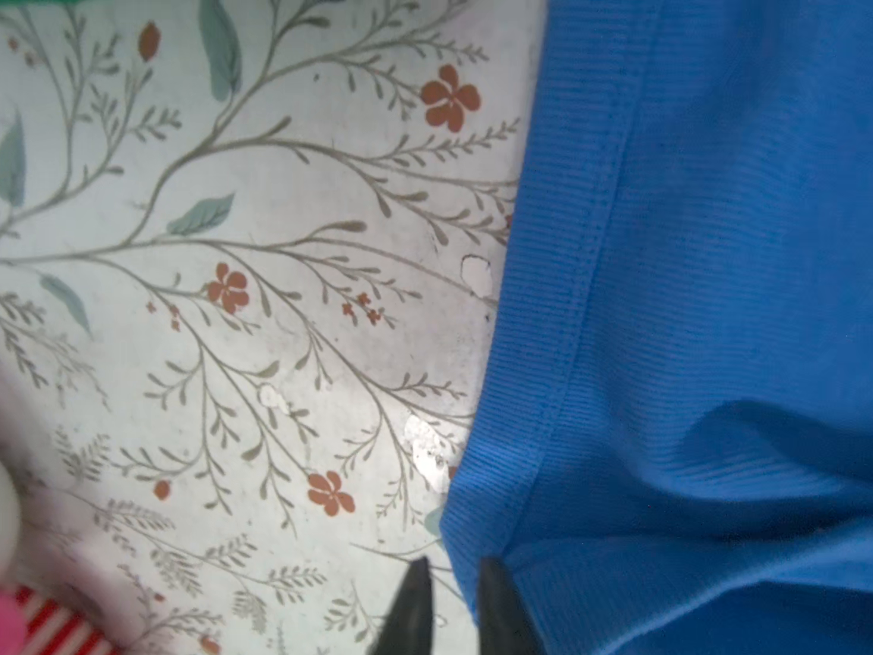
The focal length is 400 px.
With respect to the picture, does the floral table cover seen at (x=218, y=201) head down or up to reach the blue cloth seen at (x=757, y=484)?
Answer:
Down.
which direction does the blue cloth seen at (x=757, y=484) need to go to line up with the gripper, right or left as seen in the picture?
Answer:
Left.
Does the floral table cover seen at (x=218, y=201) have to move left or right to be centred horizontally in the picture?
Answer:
Right.
